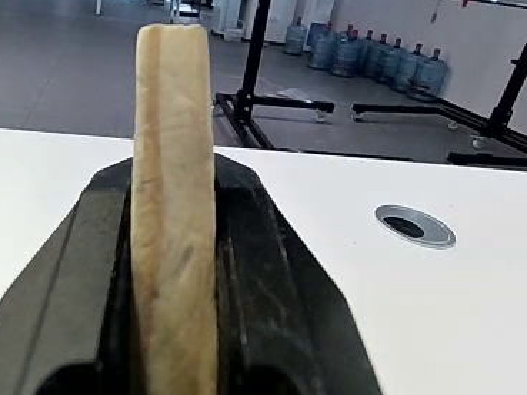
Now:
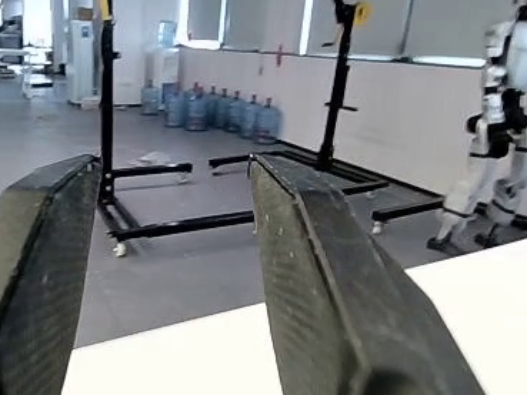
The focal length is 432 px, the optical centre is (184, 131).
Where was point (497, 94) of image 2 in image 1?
out of view
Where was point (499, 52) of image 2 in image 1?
out of view
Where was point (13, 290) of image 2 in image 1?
on the gripper
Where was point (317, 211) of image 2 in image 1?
on the gripper
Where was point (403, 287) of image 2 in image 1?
on the gripper
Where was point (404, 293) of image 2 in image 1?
on the gripper
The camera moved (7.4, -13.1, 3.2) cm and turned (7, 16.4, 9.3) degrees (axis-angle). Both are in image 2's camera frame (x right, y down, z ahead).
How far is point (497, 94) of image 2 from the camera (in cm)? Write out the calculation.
Match in image 1: out of view, so can't triangulate
Estimated depth: about 169.4 cm
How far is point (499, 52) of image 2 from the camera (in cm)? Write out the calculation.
Match in image 1: out of view, so can't triangulate
Estimated depth: about 168.0 cm
